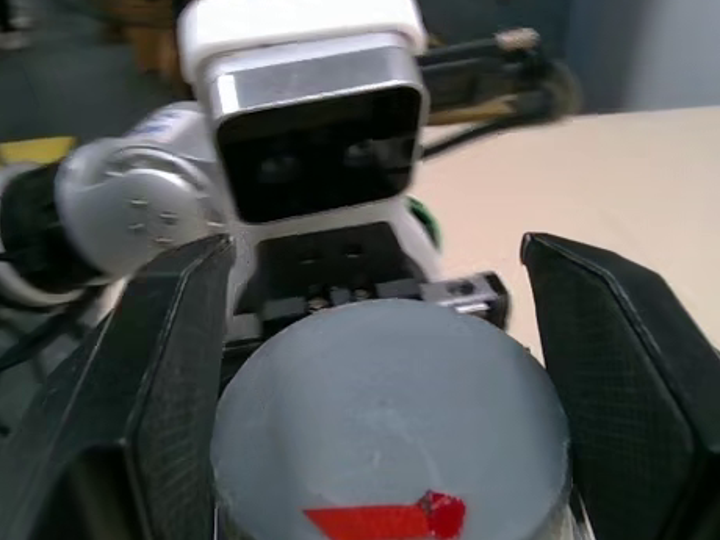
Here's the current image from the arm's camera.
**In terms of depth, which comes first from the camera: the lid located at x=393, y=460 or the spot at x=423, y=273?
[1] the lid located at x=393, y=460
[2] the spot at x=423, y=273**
[1] the lid located at x=393, y=460

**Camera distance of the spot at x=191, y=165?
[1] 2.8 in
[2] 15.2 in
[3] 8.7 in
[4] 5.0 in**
[3] 8.7 in

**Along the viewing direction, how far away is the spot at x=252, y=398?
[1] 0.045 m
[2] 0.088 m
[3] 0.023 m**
[2] 0.088 m

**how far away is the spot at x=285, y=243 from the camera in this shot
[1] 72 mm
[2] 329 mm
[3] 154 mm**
[3] 154 mm

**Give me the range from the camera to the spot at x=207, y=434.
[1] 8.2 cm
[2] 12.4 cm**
[1] 8.2 cm

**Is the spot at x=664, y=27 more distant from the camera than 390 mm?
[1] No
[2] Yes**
[2] Yes

